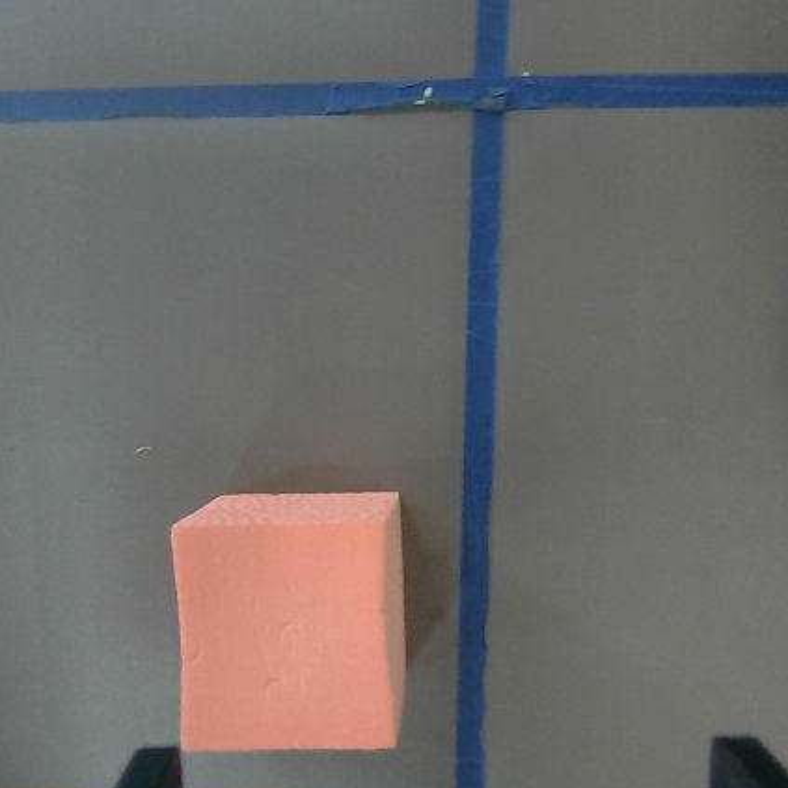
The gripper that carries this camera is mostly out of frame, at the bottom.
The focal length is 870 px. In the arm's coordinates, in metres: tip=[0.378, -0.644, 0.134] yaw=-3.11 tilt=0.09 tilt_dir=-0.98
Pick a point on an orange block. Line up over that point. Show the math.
Orange block: pixel (287, 578)
Spot straight below the gripper: (435, 614)
Gap right in the image ~ -0.038 m
Gap up in the image ~ 0.023 m
Image right, in the arm's axes = (cos(yaw), sin(yaw)) = (cos(-3.11), sin(-3.11)) = (-1.000, -0.032)
Image up, in the arm's axes = (-sin(yaw), cos(yaw)) = (0.032, -1.000)
Move = gap right * image right + gap up * image up = -0.038 * (-1.000, -0.032) + 0.023 * (0.032, -1.000) = (0.039, -0.022) m
Target = tip + move = (0.378, -0.644) + (0.039, -0.022) = (0.417, -0.666) m
Distance to move = sqrt(0.039**2 + (-0.022)**2) = 0.045 m
Lined up to begin with (within 0.02 m)? 0.045 >= 0.02, so no
